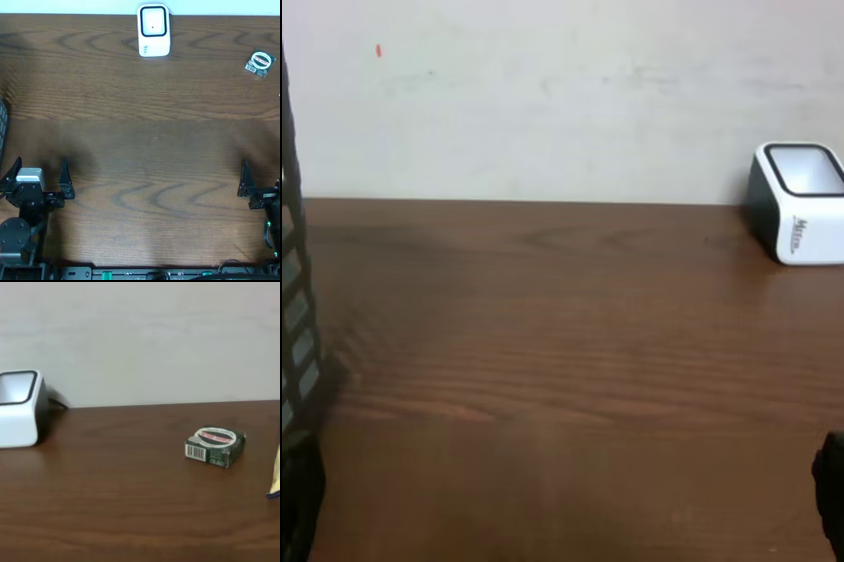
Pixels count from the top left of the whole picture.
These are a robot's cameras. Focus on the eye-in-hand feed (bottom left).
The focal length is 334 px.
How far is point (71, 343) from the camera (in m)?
0.576
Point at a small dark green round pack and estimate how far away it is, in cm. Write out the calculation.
Position in the image: (215, 446)
Opposite edges: (187, 439), (239, 451)
Apparent size = √((239 - 187)² + (451 - 439)²) = 53 px
True size ≈ 7.1 cm
Depth = focal length · true size / apparent size = 334 · 7.1 / 53 = 44.7 cm
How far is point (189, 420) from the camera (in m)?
0.555
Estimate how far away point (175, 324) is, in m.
0.549
